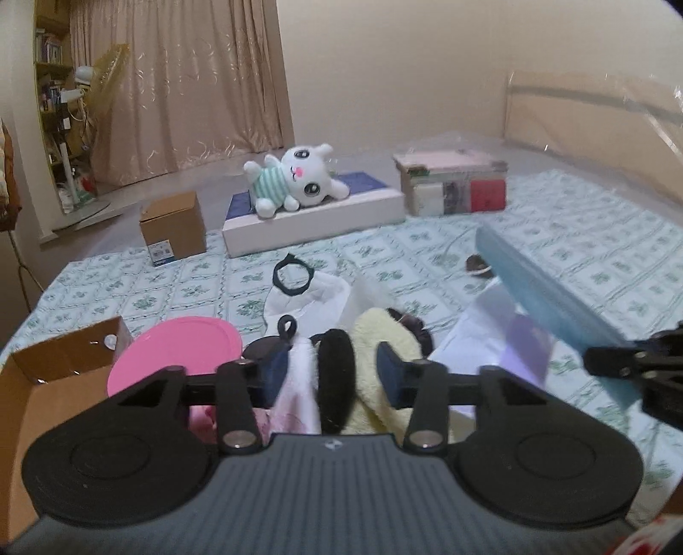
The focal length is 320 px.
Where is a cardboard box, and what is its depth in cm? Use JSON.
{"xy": [171, 224], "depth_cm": 58.2}
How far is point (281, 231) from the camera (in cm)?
58.7
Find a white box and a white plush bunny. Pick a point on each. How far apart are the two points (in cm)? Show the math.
White box: at (247, 234), depth ≈ 57.6 cm
White plush bunny: at (293, 182), depth ≈ 57.5 cm
Gap in the image plane ≈ 12.8 cm
Depth gap = 57.6 - 57.5 = 0.1 cm
Total distance = √(gap in the image plane² + depth gap²) = √(12.8² + 0.1²) = 12.8 cm
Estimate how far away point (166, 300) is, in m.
0.476
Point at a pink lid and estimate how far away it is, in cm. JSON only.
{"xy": [197, 343], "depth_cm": 18.0}
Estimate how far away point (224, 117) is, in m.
1.885
